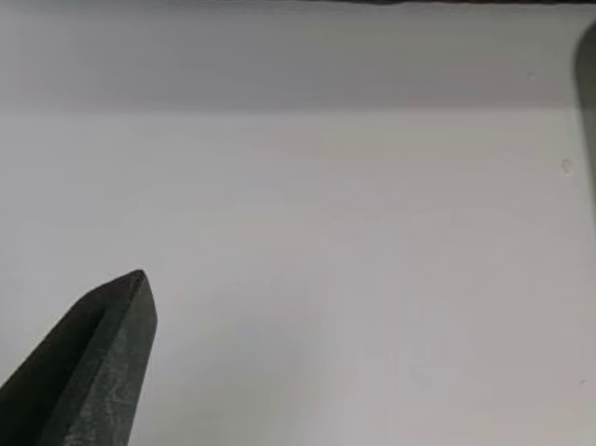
The surface at (587, 102) to the surface at (581, 140), how far? (in cm) Number only. 1.7
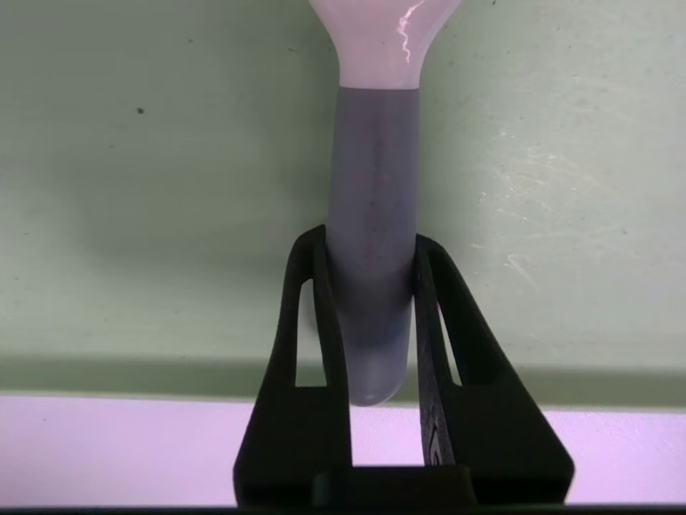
The surface at (61, 347) to the peeler at (372, 215), how far? (in cm) Number only. 11.2
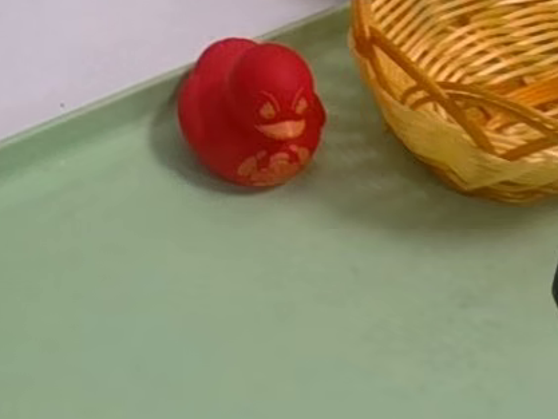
The duck at (253, 113) to the surface at (511, 332), how far? (in cm) Number only. 9.9
